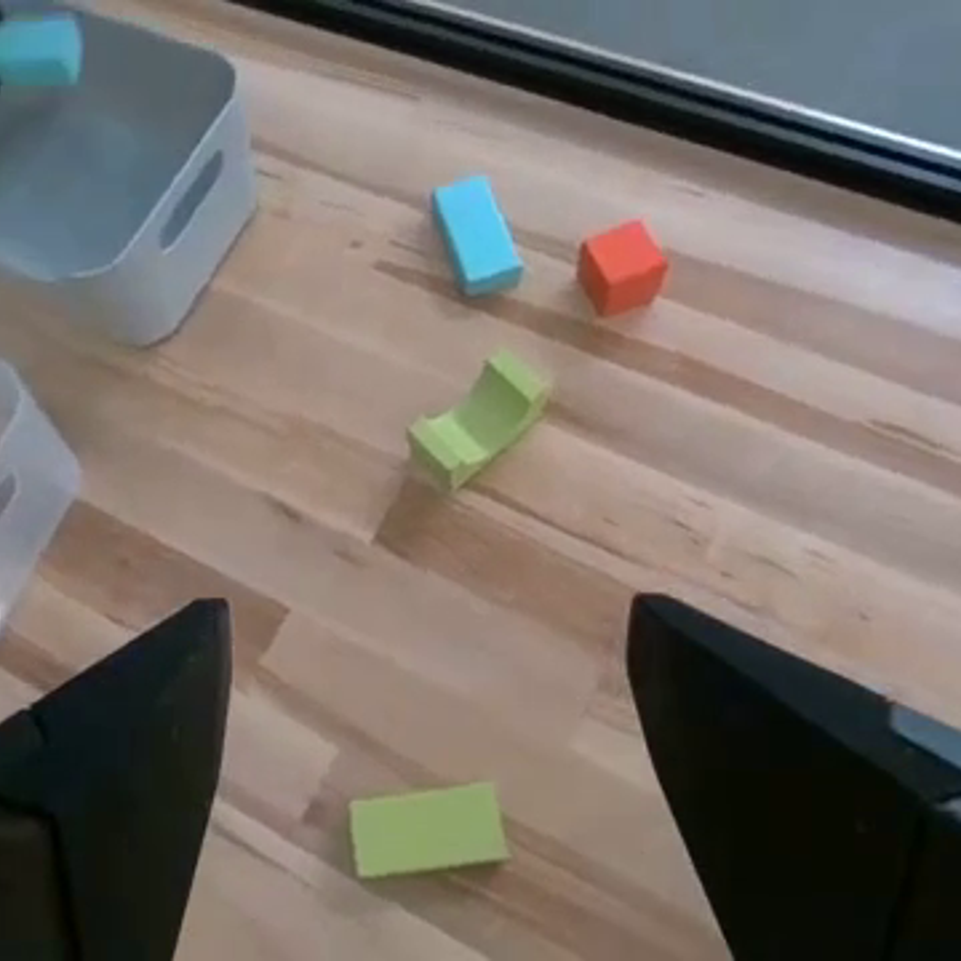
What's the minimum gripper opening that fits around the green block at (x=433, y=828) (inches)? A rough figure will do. 1 in.
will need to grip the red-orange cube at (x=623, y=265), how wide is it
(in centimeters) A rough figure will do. 4 cm.
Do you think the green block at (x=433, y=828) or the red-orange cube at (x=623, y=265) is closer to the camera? The green block.
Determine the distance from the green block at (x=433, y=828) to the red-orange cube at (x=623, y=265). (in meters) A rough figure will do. 0.27 m.
